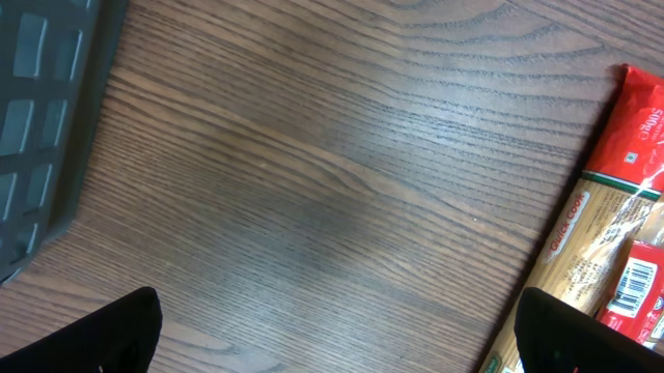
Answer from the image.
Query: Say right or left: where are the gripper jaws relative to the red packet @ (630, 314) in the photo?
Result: left
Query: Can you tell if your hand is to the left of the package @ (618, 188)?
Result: yes
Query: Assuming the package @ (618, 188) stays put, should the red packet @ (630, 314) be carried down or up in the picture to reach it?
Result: up
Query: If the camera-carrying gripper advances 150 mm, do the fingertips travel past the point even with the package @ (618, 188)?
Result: yes
